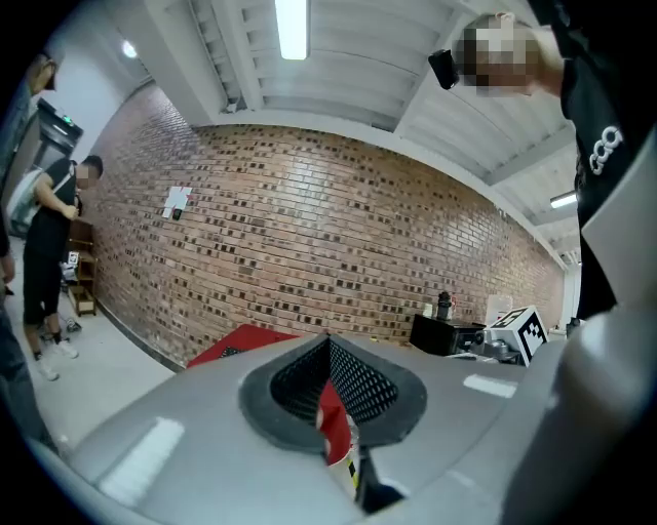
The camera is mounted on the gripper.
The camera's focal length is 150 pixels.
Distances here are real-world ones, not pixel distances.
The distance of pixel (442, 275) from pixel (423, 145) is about 1476 mm.
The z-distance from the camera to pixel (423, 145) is 1376 mm.
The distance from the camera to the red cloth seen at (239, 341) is 714 mm.
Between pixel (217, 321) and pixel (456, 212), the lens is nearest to pixel (217, 321).
